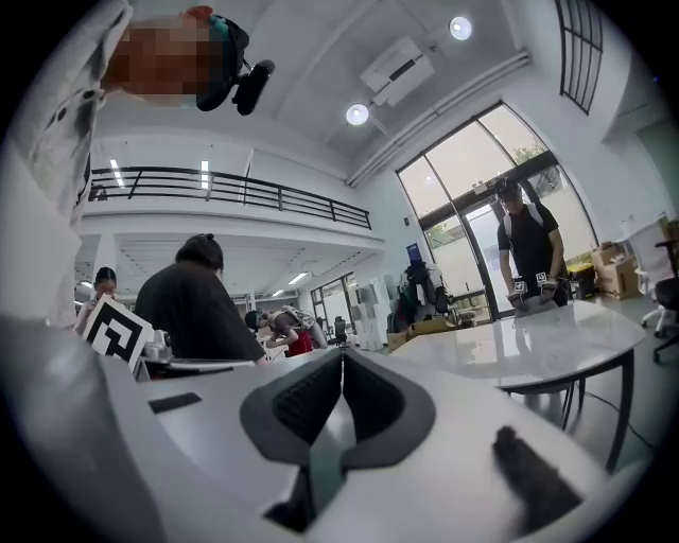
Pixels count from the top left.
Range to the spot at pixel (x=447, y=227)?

11.0 ft

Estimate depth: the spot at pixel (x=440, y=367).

1.8 ft

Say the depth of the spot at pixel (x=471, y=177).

9.2 ft

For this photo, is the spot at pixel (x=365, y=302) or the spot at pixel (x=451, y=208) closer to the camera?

the spot at pixel (x=451, y=208)

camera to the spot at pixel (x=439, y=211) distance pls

11.2 ft

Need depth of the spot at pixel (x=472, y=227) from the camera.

9.6 ft

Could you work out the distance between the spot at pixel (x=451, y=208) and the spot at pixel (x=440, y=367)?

12.9 ft

